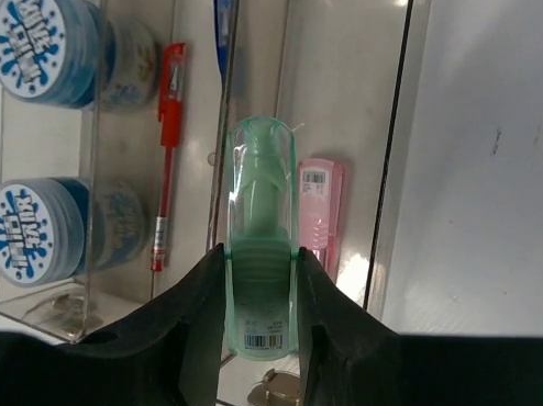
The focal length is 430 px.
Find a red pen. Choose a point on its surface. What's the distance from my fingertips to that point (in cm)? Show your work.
Where the fingertips would meet: pixel (262, 260), depth ≈ 14.9 cm
Red pen: pixel (170, 114), depth ≈ 27.8 cm
Ahead = object depth - fingertip depth = 27.8 - 14.9 = 12.9 cm
Right of the fingertips ≈ -6.4 cm
Down from the fingertips ≈ -7.8 cm
Distance = √(ahead² + right² + down²) = √(12.9² + (-6.4)² + (-7.8)²) = 16.4 cm
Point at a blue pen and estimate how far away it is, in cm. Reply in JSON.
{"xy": [221, 0], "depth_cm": 25.8}
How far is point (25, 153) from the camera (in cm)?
29.1
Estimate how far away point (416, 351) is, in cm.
3.3
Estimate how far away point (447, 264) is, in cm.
22.3
